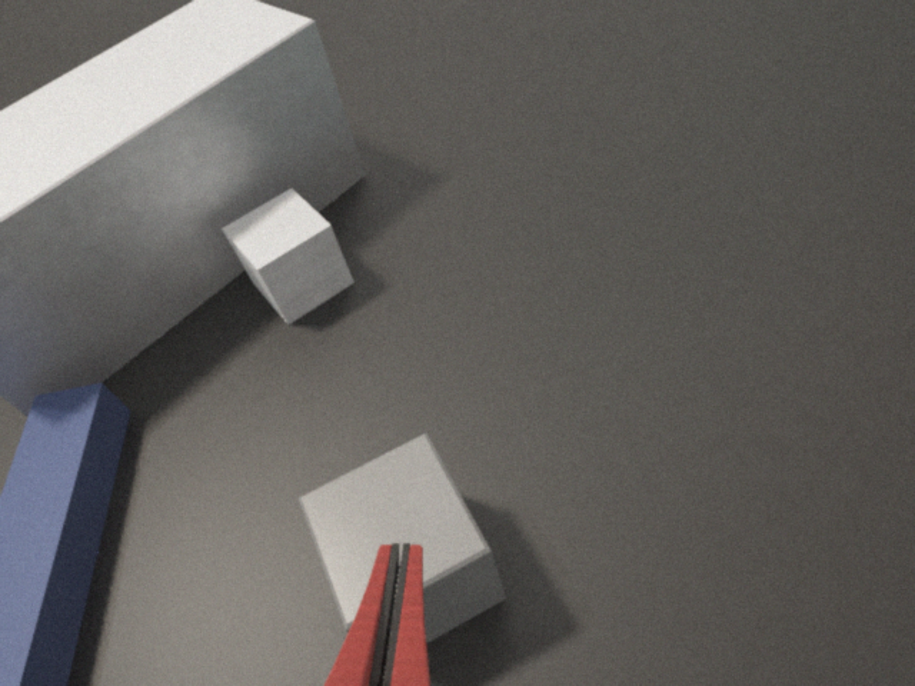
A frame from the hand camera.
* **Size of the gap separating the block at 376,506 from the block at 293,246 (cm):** 9.7
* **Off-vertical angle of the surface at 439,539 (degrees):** 90
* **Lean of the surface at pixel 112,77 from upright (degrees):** 90
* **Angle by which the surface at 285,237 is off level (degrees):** 0
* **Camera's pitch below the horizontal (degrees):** 51
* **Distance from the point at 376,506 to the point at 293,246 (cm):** 11.5
